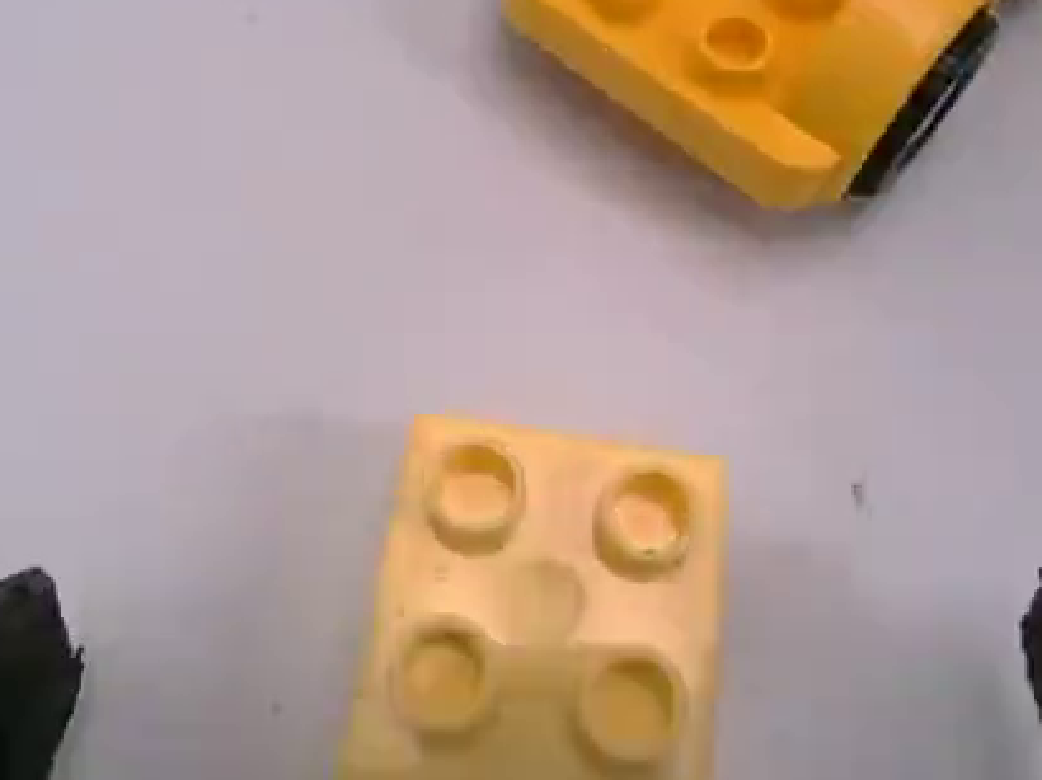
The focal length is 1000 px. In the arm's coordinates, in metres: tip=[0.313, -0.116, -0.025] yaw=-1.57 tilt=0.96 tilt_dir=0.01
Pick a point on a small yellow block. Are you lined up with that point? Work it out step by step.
Small yellow block: at (540, 661)
Going straight down, the gripper lands at: (553, 621)
Offset right in the image ≈ -0.001 m
Offset up in the image ≈ -0.004 m
Image right, in the arm's axes = (cos(yaw), sin(yaw)) = (cos(-1.57), sin(-1.57)) = (0.001, -1.000)
Image up, in the arm's axes = (-sin(yaw), cos(yaw)) = (1.000, 0.001)
Move = offset right × image right + offset up × image up = -0.001 × (0.001, -1.000) + (-0.004) × (1.000, 0.001) = (-0.004, 0.001) m
New position = tip + move = (0.313, -0.116) + (-0.004, 0.001) = (0.309, -0.115) m
Distance to move = √((-0.004)² + 0.001²) = 0.004 m
Lined up (within 0.02 m)? 0.004 < 0.02, so yes
